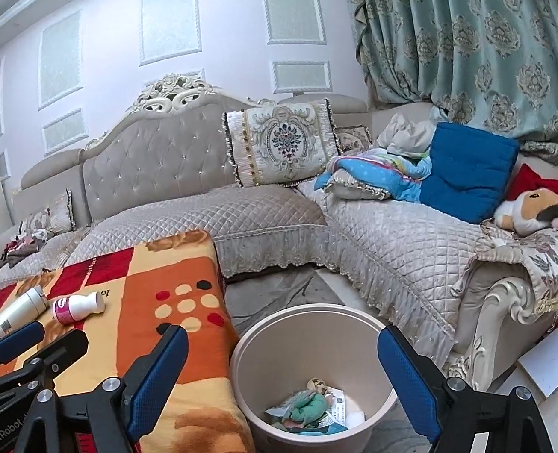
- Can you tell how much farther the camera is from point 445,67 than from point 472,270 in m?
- roughly 0.588 metres
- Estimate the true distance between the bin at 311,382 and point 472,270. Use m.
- roughly 0.457 metres
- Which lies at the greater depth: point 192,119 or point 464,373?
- point 192,119
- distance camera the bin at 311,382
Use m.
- roughly 0.510 metres
